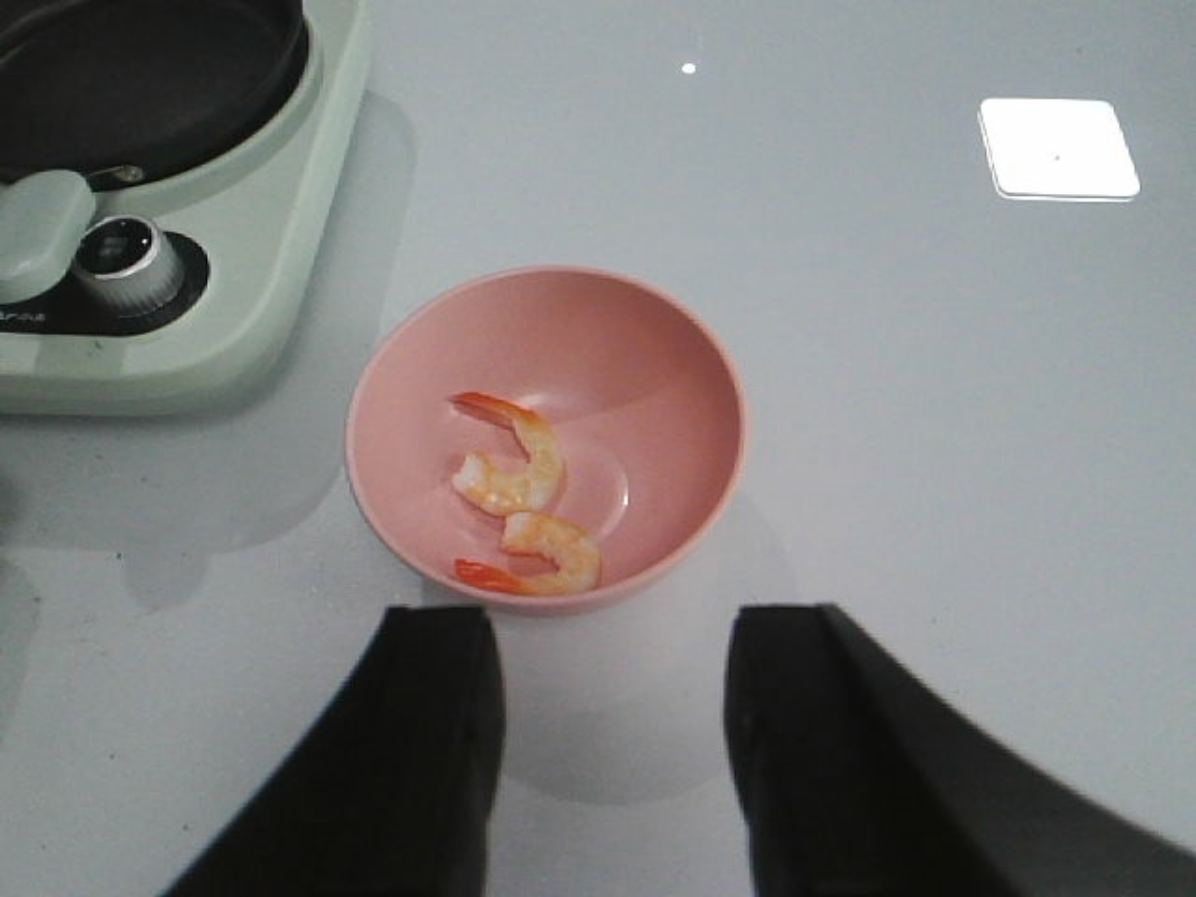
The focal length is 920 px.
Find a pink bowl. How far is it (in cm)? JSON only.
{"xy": [587, 346], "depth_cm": 35.9}
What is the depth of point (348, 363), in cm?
39.8
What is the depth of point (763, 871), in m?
0.094
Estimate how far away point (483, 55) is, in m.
0.510
